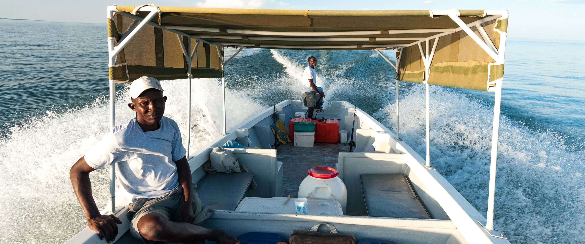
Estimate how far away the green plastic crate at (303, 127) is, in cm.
497.3
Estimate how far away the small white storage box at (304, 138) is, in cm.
497.3
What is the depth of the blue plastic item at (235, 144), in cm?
334.0
